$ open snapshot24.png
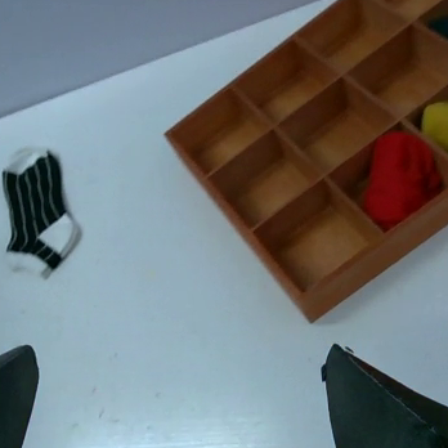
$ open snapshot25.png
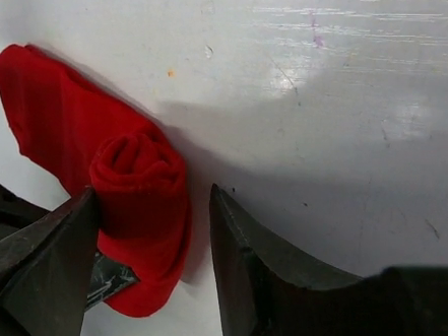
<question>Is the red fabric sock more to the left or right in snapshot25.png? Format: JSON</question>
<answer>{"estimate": "left"}</answer>
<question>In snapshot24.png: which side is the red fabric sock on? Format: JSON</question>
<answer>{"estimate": "right"}</answer>
